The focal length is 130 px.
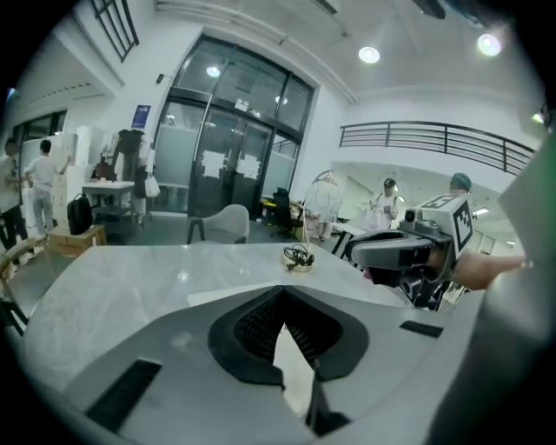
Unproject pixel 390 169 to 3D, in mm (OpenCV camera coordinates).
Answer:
(2940, -1421, 2816)

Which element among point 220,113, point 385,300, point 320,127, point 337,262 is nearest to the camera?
point 385,300

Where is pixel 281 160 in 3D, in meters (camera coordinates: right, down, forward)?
(-0.014, -1.695, 3.394)

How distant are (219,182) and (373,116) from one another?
4.732m

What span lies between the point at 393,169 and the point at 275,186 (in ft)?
10.693

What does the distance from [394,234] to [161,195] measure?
3450 mm

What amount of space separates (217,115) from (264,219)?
8.911ft

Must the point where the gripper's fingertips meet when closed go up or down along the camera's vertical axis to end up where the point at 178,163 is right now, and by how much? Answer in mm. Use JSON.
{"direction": "up", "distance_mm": 1265}

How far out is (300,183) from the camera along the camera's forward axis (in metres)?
3.567

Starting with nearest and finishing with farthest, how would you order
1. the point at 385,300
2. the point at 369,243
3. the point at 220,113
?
the point at 369,243
the point at 385,300
the point at 220,113

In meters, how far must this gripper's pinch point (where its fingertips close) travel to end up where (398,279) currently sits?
0.147

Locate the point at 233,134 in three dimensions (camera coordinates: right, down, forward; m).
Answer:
(-1.078, -1.972, 2.523)

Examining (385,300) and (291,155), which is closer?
(385,300)

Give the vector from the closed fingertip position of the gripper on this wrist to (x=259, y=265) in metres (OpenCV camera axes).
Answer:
(-0.094, 0.113, 0.380)

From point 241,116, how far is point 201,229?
2815mm

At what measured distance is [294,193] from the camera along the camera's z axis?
360.5 centimetres

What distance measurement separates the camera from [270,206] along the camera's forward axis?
330.5 cm

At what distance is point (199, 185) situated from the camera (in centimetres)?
254.8

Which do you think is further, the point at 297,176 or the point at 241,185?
the point at 297,176

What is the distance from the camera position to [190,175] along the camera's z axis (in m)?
2.377

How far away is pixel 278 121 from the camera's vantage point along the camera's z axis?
2.869 m

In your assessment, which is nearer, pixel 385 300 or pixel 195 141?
pixel 385 300

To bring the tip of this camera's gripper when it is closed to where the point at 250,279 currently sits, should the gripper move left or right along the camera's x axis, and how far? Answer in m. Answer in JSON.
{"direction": "left", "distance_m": 0.108}

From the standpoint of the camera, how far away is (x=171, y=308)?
21.5 cm

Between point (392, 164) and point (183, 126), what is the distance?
189.29 inches

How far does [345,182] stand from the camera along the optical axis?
15.240 ft

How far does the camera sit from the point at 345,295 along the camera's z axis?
0.414m
